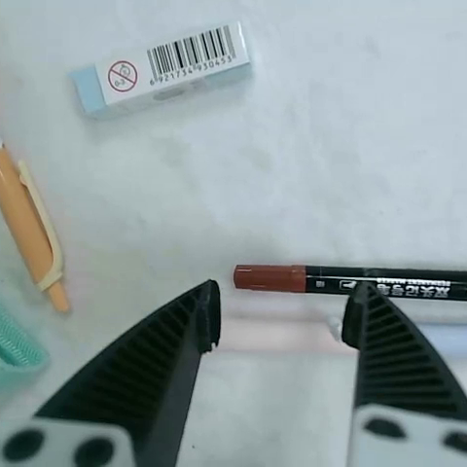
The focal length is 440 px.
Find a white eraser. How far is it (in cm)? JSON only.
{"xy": [138, 78], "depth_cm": 14.4}
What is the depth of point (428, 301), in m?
0.159
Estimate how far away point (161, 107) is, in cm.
15.9
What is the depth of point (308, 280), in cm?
15.3
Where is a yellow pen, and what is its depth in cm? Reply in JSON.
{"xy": [21, 204], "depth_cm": 16.0}
